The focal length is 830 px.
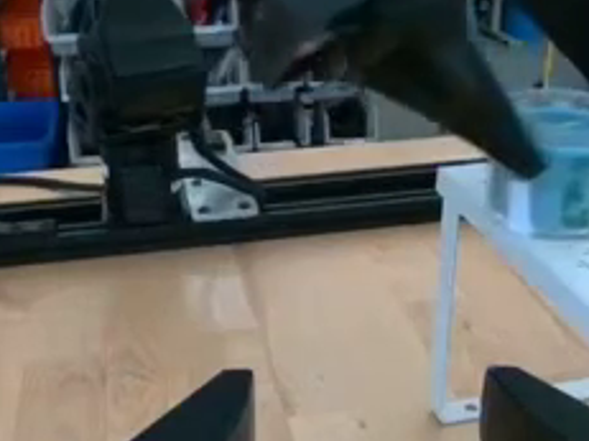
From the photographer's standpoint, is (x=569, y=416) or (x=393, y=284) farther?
(x=393, y=284)

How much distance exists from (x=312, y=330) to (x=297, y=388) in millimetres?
61

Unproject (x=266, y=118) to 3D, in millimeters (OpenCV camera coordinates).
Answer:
(-77, -277, 2271)

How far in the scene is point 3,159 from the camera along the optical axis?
6.623ft

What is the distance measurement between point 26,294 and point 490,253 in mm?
326

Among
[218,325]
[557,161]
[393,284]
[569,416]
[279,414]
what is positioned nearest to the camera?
[569,416]

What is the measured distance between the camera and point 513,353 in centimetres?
48.1

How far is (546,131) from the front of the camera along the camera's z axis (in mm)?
307

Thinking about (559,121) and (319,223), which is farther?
(319,223)

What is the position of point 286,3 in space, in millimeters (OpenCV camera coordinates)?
(-2, -68, 264)

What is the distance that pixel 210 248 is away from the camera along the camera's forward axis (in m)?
0.607

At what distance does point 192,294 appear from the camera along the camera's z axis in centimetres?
54.9

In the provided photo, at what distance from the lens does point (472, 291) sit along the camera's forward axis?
0.547m

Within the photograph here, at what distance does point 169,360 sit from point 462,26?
0.908 feet

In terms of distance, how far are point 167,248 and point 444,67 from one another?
1.173 ft

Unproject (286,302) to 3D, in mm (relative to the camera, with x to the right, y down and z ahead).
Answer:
(-5, 53, 537)

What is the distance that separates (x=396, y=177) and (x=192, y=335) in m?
0.247

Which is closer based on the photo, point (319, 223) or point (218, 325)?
point (218, 325)

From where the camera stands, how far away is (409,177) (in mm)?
676

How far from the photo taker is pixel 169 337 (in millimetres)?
501

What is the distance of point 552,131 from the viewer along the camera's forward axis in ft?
1.006

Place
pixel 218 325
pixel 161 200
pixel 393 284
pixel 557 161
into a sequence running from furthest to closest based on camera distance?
pixel 161 200, pixel 393 284, pixel 218 325, pixel 557 161

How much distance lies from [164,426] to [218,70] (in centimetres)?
215.5
